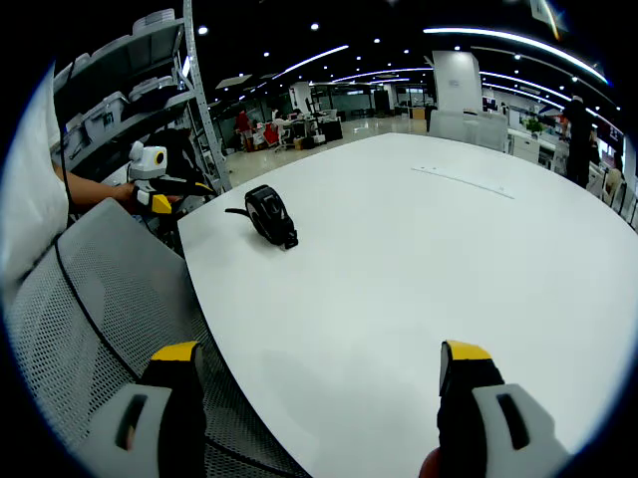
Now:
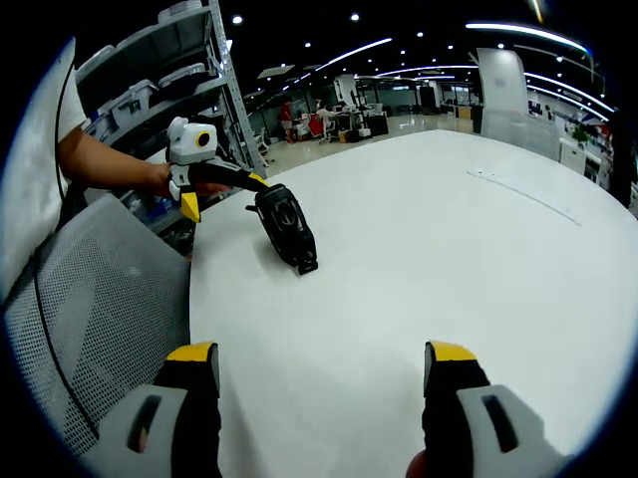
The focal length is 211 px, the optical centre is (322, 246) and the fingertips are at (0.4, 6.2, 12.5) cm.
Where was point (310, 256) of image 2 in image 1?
[291, 235]
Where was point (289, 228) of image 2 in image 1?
[276, 216]
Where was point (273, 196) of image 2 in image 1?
[261, 194]
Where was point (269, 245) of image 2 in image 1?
[255, 234]
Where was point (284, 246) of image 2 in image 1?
[272, 230]
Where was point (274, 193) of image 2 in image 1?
[261, 192]
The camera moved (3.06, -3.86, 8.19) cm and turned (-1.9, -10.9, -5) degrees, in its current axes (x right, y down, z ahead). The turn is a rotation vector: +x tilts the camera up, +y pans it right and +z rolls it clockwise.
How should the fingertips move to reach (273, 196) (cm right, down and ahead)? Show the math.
Match in image 1: (261, 194)
Lens distortion: small
With the camera's turn undone = (261, 194) rotated by (1.9, 10.9, 5) degrees = (307, 185)
Shift in x = 307 - 273 = 34 px
Pixels from centre = 307 - 322 = -15 px
Depth = (focal length * move right - pixels from centre * move ahead) / shift = (211 * 3.06 - (-15) * 8.19) / 34 = (645.66 - (-122.85)) / 34 = 768.51 / 34 = 22.6 cm
Right of the camera: about -5.5 cm
Down from the camera: about -5.5 cm
From the fingertips = (right, down, depth) - fingertips = (-5.5, -5.5, 22.6) - (0.4, 6.2, 12.5) = (-5.9, -11.7, 10.1) cm
Between the fingers? no
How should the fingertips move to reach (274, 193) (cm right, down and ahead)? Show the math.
Match in image 1: (261, 192)
Lens distortion: small
With the camera's turn undone = (261, 192) rotated by (1.9, 10.9, 5) degrees = (307, 183)
Shift in x = 307 - 274 = 33 px
Pixels from centre = 307 - 322 = -15 px
Depth = (focal length * move right - pixels from centre * move ahead) / shift = (211 * 3.06 - (-15) * 8.19) / 33 = (645.66 - (-122.85)) / 33 = 768.51 / 33 = 23.3 cm
Right of the camera: about -5.5 cm
Down from the camera: about -6.1 cm
From the fingertips = (right, down, depth) - fingertips = (-5.5, -6.1, 23.3) - (0.4, 6.2, 12.5) = (-5.9, -12.3, 10.8) cm
Between the fingers? no
